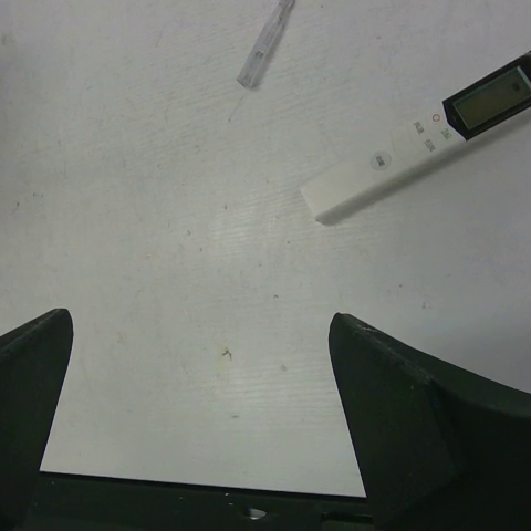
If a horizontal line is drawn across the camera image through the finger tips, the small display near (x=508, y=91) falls above it.
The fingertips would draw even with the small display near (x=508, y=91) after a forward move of 151 mm.
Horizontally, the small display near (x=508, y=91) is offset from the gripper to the right.
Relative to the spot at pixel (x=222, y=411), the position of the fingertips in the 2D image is higher.
